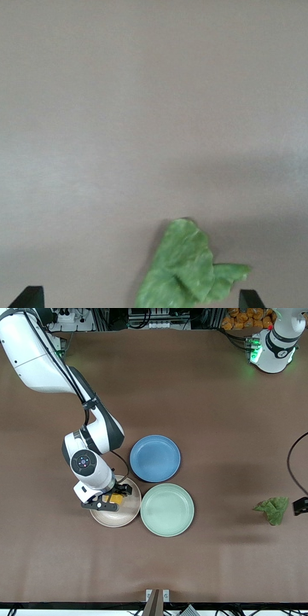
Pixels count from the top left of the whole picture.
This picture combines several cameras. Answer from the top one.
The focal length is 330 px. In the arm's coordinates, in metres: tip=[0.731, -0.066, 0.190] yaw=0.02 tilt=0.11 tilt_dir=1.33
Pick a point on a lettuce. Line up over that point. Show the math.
Lettuce: at (186, 275)
Spot straight below the gripper: (149, 241)
Error right in the picture ≈ 0.038 m
Error up in the picture ≈ -0.033 m
Picture right, in the arm's axes = (cos(yaw), sin(yaw)) = (cos(0.02), sin(0.02)) = (1.000, 0.020)
Picture up, in the arm's axes = (-sin(yaw), cos(yaw)) = (-0.020, 1.000)
Move = error right · picture right + error up · picture up = 0.038 · (1.000, 0.020) + (-0.033) · (-0.020, 1.000) = (0.039, -0.032) m
New position = tip + move = (0.731, -0.066) + (0.039, -0.032) = (0.770, -0.098) m
Distance to move = √(0.039² + (-0.032)²) = 0.050 m
Already lined up (within 0.02 m)? 0.050 ≥ 0.02, so no
